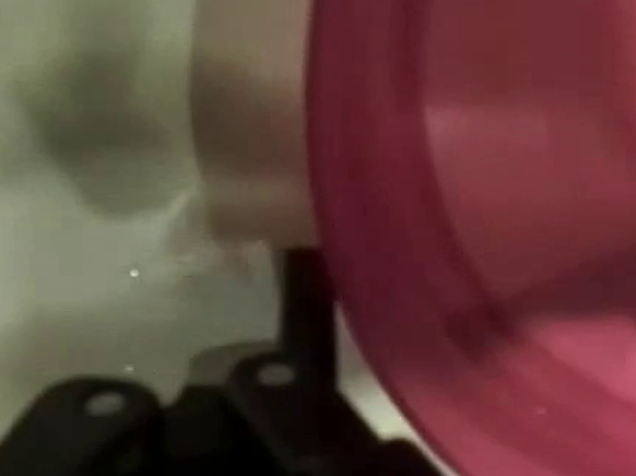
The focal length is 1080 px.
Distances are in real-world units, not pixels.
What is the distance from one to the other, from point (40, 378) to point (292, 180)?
5.4 cm

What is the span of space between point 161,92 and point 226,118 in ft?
0.033

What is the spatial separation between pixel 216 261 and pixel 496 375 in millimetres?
49

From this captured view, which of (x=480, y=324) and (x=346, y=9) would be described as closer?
(x=346, y=9)

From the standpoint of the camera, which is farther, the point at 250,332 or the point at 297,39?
the point at 250,332

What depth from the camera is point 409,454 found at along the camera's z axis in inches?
4.00

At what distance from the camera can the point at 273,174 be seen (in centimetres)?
16.3

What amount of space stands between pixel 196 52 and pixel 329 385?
0.056 m

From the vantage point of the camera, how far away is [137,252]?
169mm

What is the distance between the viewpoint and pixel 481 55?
0.507ft

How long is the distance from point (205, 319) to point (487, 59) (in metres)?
0.061

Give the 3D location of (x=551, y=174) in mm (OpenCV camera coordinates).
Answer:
(35, -10, 165)

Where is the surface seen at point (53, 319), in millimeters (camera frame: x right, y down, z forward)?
(-42, 13, 174)

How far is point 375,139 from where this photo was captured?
0.517 feet

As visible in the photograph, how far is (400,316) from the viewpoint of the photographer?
16.8cm

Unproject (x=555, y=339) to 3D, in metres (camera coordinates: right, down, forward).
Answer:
(0.039, 0.017, 0.179)

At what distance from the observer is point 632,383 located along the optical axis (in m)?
0.186

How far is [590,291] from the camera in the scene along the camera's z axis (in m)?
0.175

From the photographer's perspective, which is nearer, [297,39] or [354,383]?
[297,39]

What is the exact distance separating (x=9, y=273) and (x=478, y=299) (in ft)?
0.243

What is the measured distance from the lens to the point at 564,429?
18.6cm
